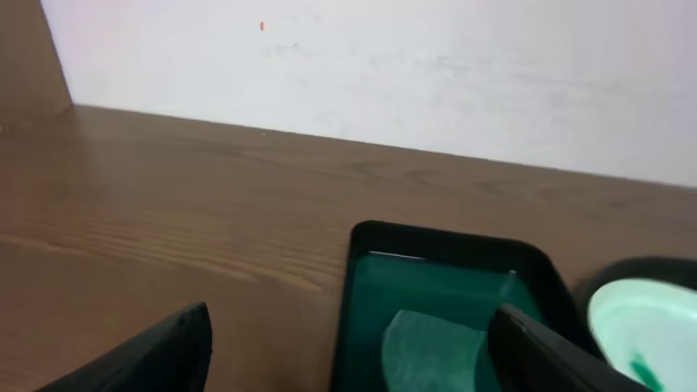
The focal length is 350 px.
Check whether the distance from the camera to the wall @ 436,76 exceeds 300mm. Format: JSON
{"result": true}
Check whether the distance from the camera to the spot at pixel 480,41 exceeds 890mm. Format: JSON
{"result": false}
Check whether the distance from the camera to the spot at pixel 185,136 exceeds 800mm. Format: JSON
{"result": false}
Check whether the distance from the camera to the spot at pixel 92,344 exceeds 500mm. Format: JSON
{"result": false}
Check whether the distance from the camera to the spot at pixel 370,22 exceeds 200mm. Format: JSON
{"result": true}
